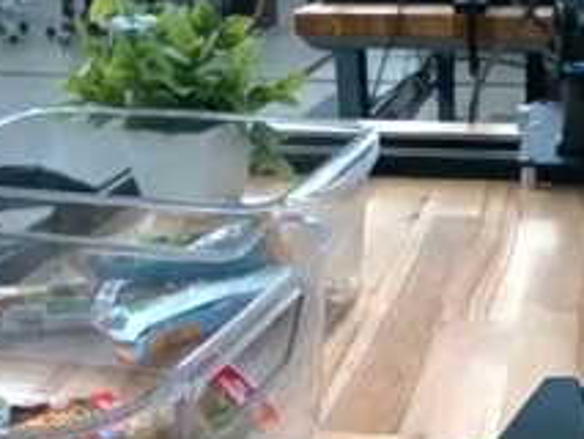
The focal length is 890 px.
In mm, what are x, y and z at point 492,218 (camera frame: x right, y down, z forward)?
(150, -2, 657)

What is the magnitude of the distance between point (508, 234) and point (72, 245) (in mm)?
284

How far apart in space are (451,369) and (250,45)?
1.112 feet

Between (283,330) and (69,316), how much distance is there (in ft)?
0.609

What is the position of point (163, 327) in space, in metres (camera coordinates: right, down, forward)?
(-0.065, 0.058, 0.499)

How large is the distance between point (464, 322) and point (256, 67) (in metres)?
0.286

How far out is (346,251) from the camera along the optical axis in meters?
0.567

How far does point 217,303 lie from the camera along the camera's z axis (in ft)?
1.680

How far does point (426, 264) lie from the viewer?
59.1 cm

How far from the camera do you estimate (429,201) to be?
70.2cm

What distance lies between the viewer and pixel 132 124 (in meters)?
0.678

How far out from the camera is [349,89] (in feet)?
6.453

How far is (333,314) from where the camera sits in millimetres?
534

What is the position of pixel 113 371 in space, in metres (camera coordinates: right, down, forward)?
(-0.089, 0.080, 0.497)

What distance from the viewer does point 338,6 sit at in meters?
1.893

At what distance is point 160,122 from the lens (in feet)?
2.218

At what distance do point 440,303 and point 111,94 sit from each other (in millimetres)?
288
